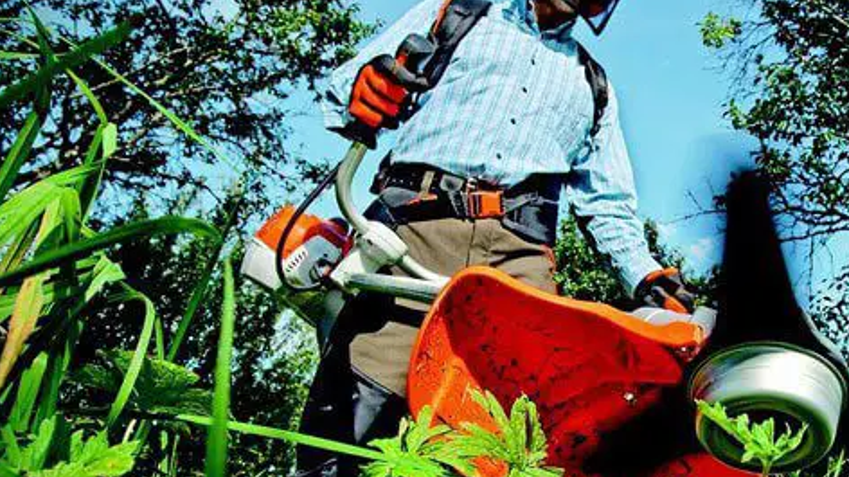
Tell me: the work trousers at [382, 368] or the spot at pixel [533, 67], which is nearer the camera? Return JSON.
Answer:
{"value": "work trousers at [382, 368]"}
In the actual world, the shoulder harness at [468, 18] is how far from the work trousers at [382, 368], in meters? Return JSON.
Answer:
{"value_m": 0.94}
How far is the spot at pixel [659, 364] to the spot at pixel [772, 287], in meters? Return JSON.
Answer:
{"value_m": 0.22}
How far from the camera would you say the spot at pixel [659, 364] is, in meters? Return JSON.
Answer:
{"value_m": 1.12}
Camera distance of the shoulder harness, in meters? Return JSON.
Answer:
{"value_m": 2.09}
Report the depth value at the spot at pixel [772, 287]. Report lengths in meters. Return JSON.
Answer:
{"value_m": 0.97}
